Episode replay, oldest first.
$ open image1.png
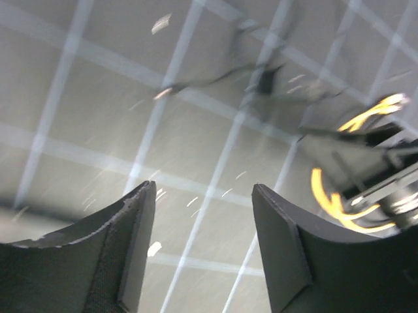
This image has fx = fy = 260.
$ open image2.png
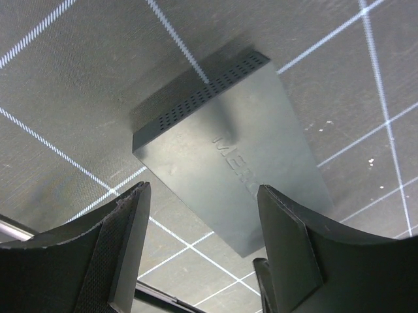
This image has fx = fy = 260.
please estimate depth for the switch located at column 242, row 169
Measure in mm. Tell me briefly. The depth is 184mm.
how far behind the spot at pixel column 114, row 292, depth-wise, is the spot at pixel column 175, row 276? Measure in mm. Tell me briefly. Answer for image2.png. Around 193mm, I think.
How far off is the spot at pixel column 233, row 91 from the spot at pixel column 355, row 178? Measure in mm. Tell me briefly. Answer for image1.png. roughly 174mm
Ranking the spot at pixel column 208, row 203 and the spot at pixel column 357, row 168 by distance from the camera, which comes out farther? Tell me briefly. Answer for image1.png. The spot at pixel column 208, row 203 is farther.
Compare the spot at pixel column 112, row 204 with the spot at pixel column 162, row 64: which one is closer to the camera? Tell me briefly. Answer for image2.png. The spot at pixel column 112, row 204 is the nearer one.
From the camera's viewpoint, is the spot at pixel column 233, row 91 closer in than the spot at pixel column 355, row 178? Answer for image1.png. no
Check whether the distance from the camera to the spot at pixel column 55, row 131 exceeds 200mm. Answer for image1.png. yes
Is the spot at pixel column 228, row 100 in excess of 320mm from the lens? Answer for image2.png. no
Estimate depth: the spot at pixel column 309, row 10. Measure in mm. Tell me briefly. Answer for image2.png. 157mm, roughly.
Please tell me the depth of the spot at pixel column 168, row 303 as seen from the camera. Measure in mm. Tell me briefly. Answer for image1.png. Maybe 366mm.
